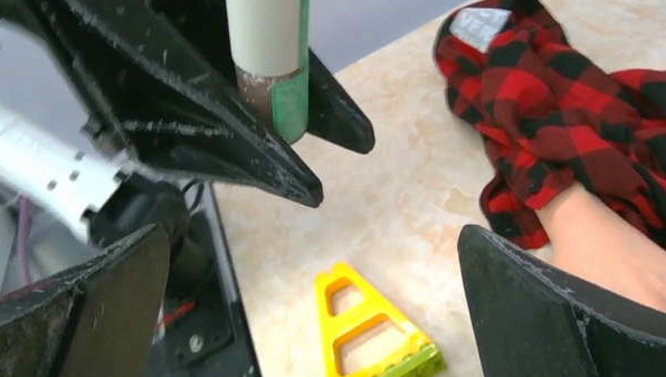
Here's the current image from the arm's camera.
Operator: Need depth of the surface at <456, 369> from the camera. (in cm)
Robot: 38.7 cm from the camera.
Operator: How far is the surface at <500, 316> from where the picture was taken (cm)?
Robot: 11.8 cm from the camera.
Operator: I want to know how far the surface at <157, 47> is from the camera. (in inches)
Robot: The surface at <157, 47> sits about 5.8 in away.
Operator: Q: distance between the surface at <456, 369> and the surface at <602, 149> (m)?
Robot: Approximately 0.201 m.
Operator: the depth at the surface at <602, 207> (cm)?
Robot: Roughly 35.9 cm from the viewpoint.
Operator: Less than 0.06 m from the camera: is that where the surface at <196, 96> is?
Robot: no
